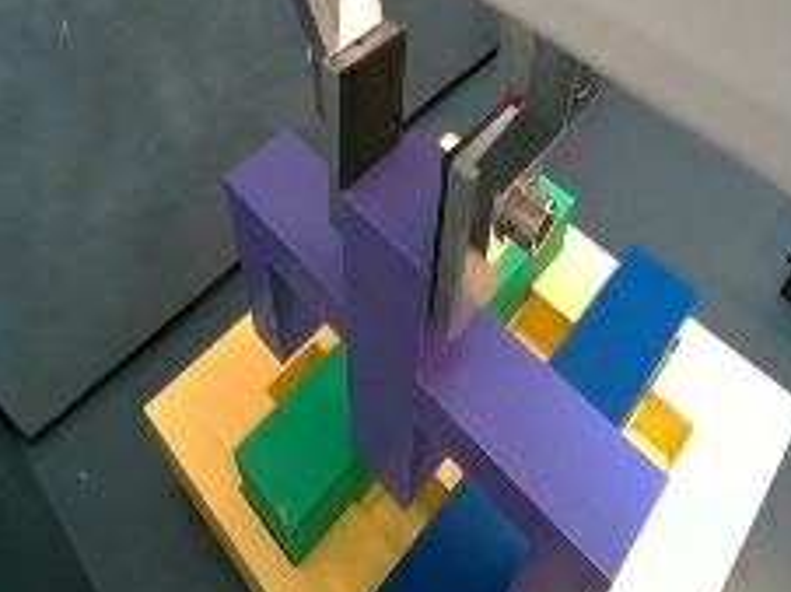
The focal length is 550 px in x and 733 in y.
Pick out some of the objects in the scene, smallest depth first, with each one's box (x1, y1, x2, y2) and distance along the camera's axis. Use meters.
- green block: [234, 347, 374, 564], 0.218 m
- blue block: [550, 249, 696, 424], 0.251 m
- green block: [490, 175, 574, 322], 0.273 m

